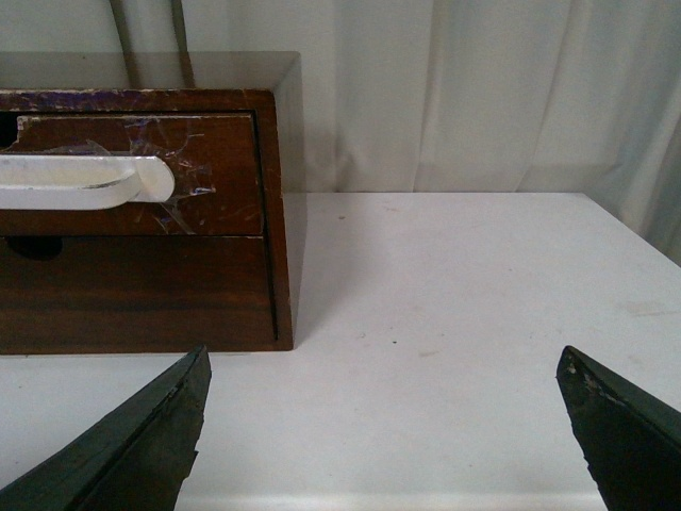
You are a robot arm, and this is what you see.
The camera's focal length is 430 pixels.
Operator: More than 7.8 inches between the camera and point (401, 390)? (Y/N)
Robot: Y
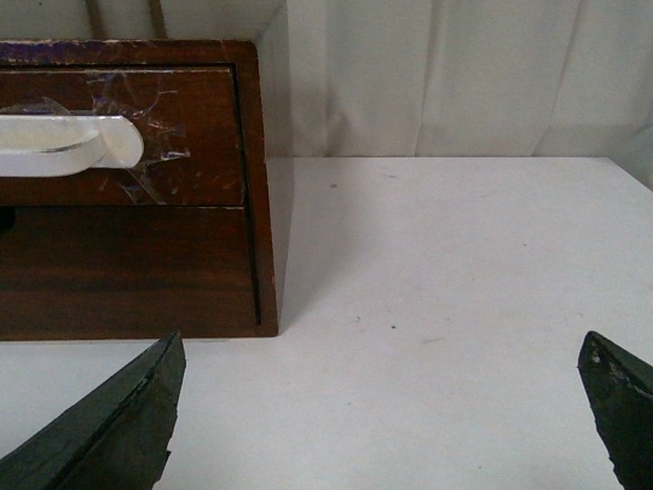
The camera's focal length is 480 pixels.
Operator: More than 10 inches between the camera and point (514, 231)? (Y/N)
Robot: Y
